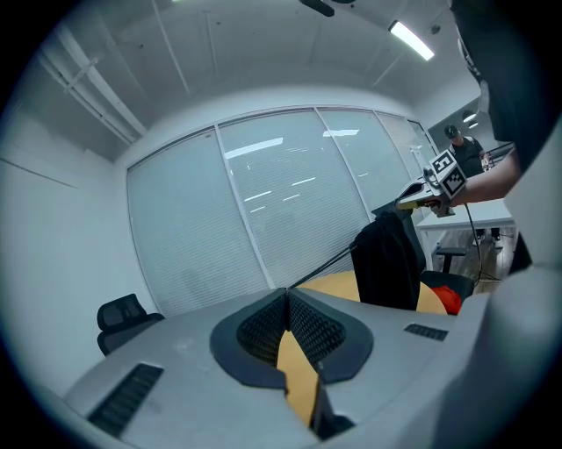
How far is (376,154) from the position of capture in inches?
49.61

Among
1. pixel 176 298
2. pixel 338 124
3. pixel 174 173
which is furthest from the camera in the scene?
pixel 338 124

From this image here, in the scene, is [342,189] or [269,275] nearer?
[269,275]

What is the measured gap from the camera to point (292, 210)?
1055 millimetres

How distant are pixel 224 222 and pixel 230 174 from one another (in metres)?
0.393

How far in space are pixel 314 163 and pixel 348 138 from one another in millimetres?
594

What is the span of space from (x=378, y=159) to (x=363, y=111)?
2.635 feet

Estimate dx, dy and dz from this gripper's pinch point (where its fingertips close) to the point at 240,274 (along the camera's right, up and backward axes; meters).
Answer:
(-0.329, -0.336, -0.840)

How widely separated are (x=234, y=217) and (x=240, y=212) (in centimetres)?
5.8

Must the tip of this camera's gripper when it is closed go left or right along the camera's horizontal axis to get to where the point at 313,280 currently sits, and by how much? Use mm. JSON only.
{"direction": "right", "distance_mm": 240}

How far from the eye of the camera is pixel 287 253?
3.341 ft

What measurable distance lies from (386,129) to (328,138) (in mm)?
1155

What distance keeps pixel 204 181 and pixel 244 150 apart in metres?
0.435

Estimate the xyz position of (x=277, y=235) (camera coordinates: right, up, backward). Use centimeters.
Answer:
(-4.0, -8.8, -102.0)

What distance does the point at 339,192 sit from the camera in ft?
3.710

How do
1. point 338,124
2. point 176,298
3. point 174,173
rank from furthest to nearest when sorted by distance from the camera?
point 338,124, point 174,173, point 176,298

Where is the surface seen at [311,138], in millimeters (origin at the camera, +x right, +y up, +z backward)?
(284, 835, -1149)

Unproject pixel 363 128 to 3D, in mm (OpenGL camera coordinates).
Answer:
(1020, 1198, -1284)

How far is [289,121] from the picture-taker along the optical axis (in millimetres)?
1138

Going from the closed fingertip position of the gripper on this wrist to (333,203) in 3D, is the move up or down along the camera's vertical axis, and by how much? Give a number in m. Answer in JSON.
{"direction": "up", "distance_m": 0.239}

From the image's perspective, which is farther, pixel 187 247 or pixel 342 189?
pixel 342 189

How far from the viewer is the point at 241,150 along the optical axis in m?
1.043

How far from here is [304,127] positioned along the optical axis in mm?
1153

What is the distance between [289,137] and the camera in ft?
3.667

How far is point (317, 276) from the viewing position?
102.4 centimetres

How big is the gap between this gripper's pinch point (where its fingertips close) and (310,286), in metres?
0.906

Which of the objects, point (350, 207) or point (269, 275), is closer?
point (269, 275)
